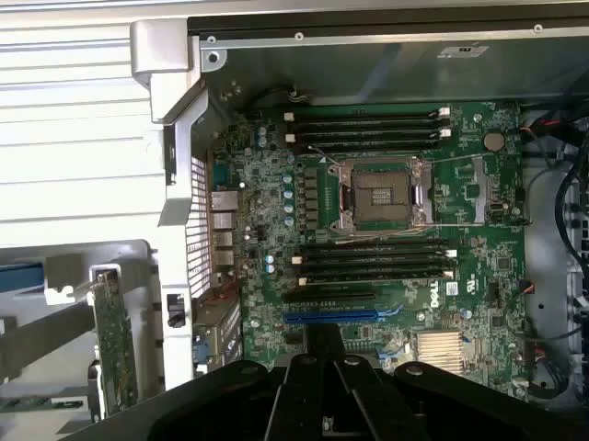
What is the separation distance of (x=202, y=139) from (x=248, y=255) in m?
0.13

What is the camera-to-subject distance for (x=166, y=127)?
219mm

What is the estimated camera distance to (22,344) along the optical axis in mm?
269

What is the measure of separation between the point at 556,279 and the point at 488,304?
0.266 feet

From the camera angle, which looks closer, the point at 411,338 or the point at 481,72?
the point at 481,72

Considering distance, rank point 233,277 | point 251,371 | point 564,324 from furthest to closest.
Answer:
1. point 564,324
2. point 233,277
3. point 251,371

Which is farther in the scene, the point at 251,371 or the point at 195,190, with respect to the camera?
the point at 195,190

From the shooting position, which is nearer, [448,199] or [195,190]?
[195,190]

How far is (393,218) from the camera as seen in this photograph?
352 millimetres

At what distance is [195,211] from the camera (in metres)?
0.27

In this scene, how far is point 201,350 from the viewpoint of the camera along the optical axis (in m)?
0.24

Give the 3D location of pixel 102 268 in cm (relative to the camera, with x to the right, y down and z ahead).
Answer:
(-17.8, 4.1, 33.5)

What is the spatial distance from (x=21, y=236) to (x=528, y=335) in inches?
21.05

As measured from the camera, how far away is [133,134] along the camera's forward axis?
0.38 meters

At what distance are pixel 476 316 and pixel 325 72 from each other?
0.898ft

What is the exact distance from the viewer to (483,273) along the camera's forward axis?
1.169ft

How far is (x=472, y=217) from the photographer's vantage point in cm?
35.4

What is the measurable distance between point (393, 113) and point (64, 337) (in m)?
0.37

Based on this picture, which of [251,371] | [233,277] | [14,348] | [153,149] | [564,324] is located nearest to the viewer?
[251,371]

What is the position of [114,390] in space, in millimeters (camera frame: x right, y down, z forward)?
(-156, 145, 311)

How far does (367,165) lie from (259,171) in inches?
4.14

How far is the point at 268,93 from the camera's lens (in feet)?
1.01

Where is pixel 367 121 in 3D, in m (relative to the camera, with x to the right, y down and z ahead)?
(0.071, -0.100, 0.351)
